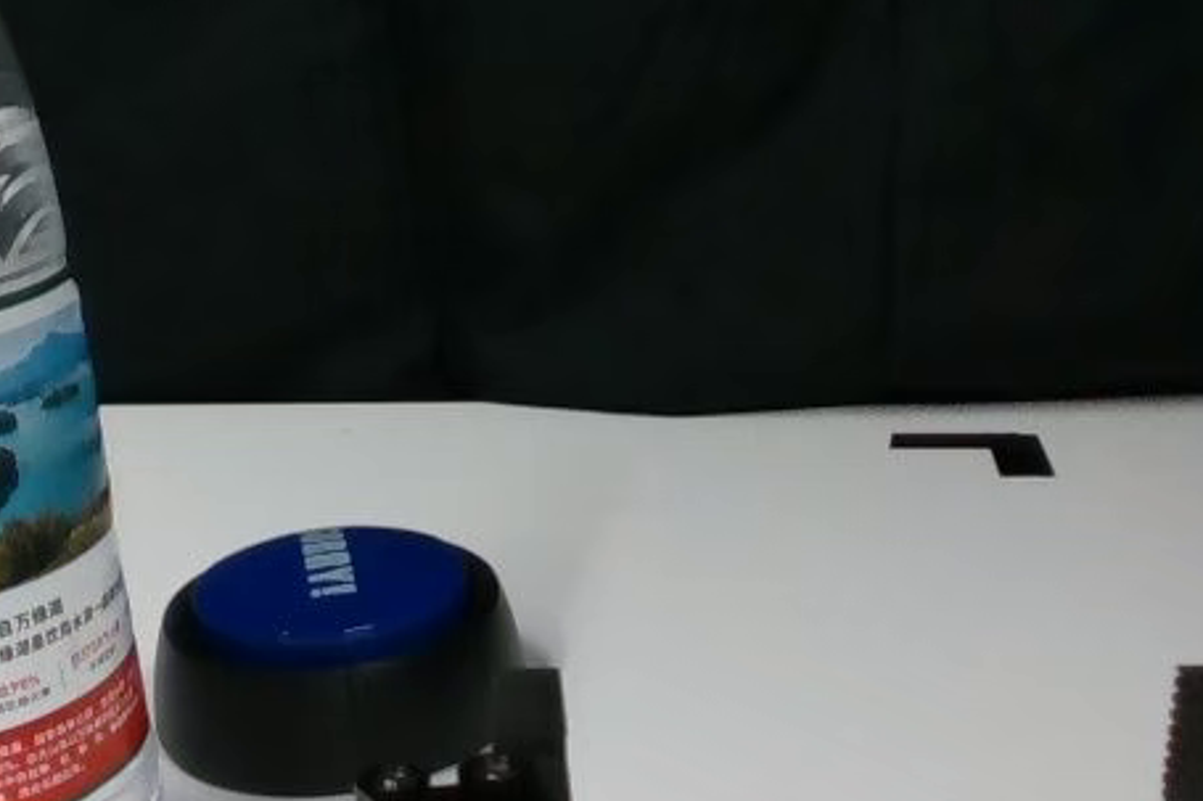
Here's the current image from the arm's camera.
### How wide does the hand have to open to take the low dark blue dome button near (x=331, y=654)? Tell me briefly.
80 mm wide.

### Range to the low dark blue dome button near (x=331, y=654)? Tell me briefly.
The low dark blue dome button near (x=331, y=654) sits about 341 mm away.

